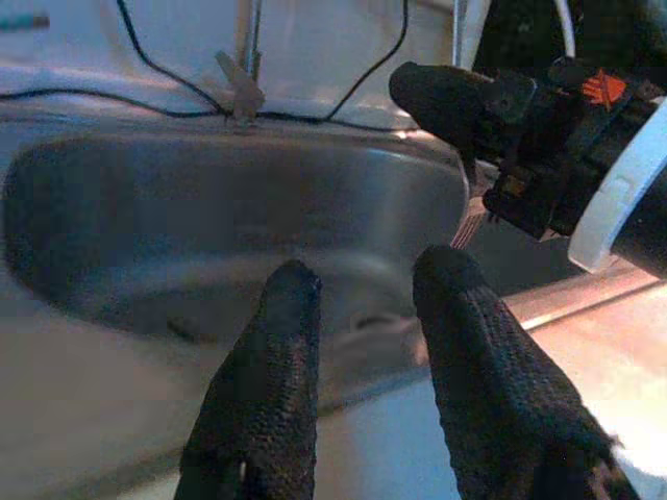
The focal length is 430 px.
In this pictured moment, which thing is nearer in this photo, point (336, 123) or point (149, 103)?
point (149, 103)

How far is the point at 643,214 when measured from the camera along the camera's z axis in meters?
0.113

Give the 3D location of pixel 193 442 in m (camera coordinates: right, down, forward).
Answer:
(-0.020, 0.026, 0.059)

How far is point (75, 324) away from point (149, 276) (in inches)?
12.60

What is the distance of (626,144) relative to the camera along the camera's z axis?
12.0cm

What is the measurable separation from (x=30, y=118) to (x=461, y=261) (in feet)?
1.416

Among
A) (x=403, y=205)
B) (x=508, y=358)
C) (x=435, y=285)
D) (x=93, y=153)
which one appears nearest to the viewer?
(x=508, y=358)

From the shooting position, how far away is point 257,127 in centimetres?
50.8

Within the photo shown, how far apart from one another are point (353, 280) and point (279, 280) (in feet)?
1.590

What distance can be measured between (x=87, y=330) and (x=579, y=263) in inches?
6.54

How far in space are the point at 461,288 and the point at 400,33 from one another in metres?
0.623

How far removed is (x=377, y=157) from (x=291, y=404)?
0.519 meters

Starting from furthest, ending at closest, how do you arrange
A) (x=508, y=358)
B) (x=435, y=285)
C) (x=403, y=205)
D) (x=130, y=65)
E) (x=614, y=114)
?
1. (x=403, y=205)
2. (x=130, y=65)
3. (x=614, y=114)
4. (x=435, y=285)
5. (x=508, y=358)

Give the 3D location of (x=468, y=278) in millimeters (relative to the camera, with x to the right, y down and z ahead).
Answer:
(26, 5, 81)

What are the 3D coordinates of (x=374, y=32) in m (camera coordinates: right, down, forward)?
(0.057, -0.312, 0.586)

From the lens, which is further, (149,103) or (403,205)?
(403,205)

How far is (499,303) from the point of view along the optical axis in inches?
2.95

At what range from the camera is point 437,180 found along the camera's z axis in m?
0.541

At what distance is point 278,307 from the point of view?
0.078 meters

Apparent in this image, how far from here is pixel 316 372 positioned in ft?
0.234

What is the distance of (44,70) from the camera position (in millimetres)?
421

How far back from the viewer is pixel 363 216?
0.578 meters

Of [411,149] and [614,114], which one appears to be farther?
[411,149]
